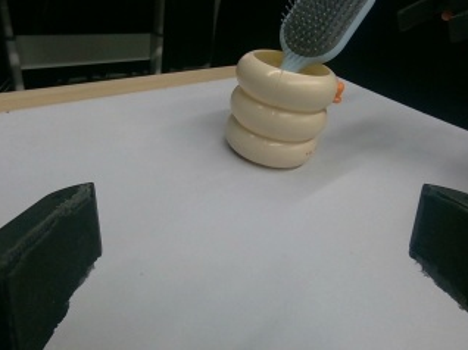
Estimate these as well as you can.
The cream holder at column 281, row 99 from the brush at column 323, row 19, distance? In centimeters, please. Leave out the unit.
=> 9.3
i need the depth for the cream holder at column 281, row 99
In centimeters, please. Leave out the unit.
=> 28.8
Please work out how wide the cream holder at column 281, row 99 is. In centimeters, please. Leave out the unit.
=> 9.8
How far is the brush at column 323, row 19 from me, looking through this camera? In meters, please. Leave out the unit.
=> 0.305
